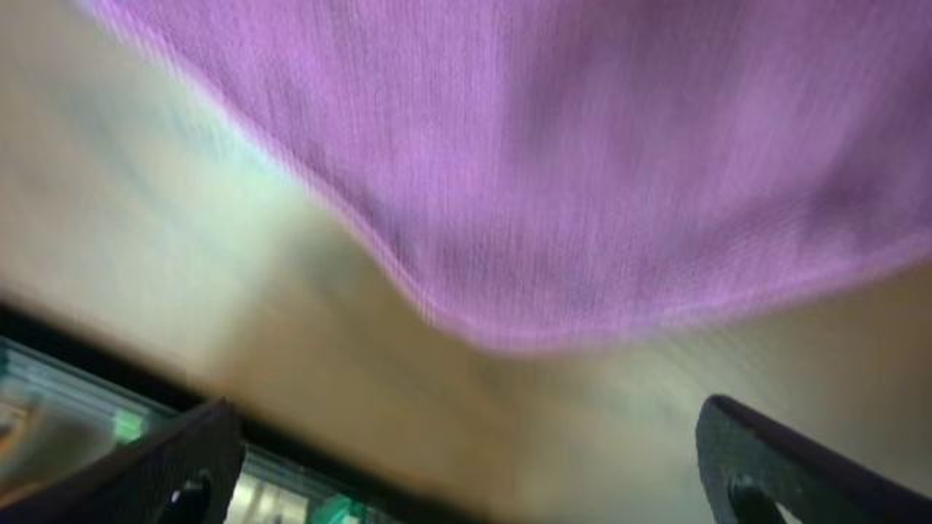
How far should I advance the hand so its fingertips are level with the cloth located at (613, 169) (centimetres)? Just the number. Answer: 7.4
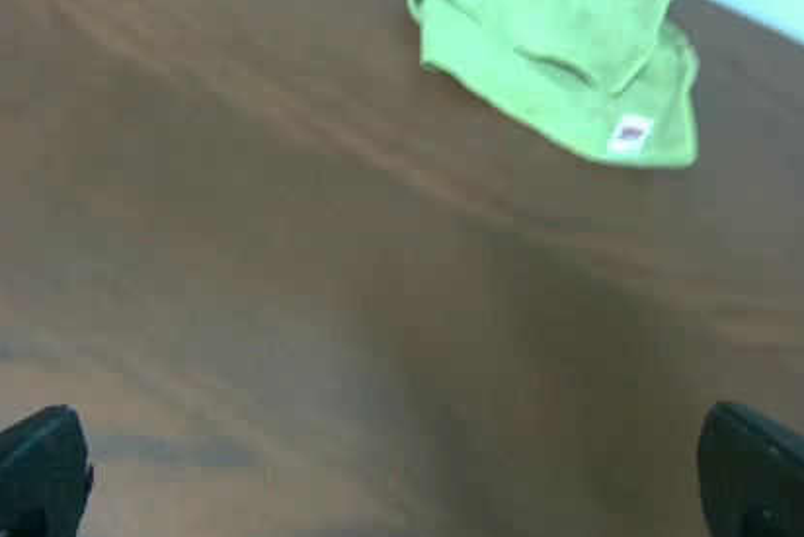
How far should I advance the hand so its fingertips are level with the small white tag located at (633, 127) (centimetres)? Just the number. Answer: 36.4
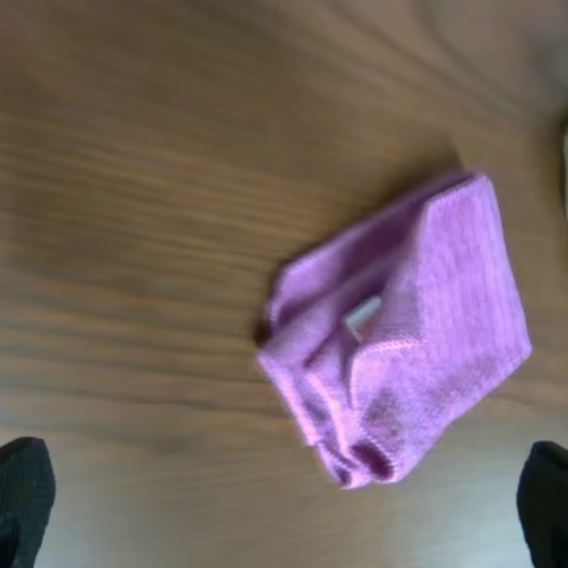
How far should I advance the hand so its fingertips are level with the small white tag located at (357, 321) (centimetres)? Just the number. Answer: 15.2
